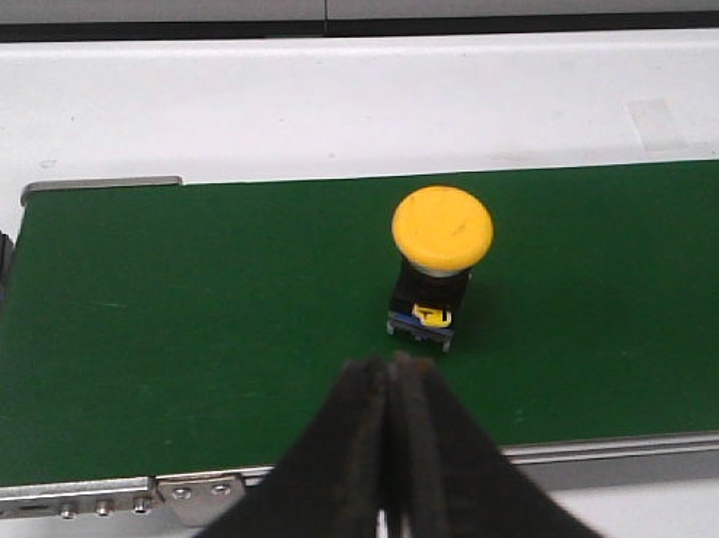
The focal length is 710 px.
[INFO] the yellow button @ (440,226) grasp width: 1.5in
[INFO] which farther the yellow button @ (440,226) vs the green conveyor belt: The green conveyor belt
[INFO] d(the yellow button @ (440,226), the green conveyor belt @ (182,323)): 5.2in
